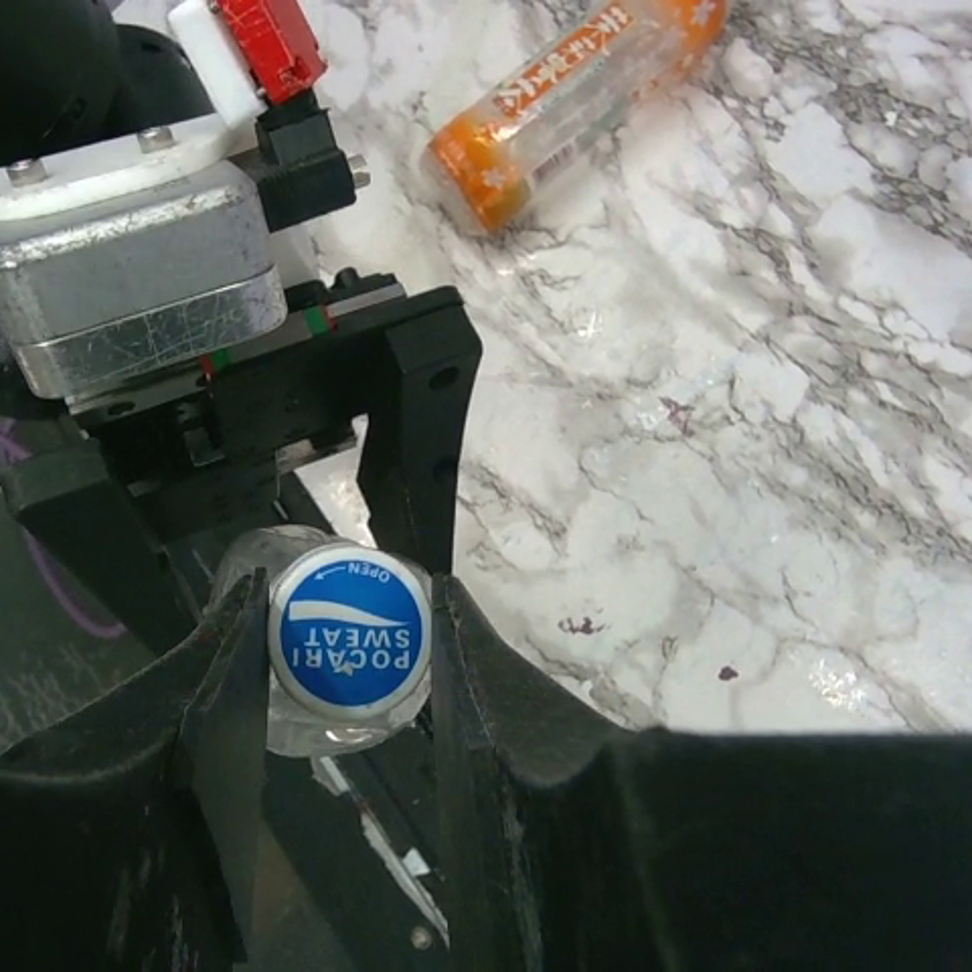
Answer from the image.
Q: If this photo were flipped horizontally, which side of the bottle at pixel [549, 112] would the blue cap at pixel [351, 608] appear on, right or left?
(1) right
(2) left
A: (1) right
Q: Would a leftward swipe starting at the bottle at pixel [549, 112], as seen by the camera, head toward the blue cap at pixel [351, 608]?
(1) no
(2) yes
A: (2) yes
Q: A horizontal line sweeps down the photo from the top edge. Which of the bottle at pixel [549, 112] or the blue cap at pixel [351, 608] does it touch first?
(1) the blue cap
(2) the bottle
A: (2) the bottle
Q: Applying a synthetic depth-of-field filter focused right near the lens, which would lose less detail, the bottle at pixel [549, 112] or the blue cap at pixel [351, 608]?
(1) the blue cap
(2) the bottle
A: (1) the blue cap
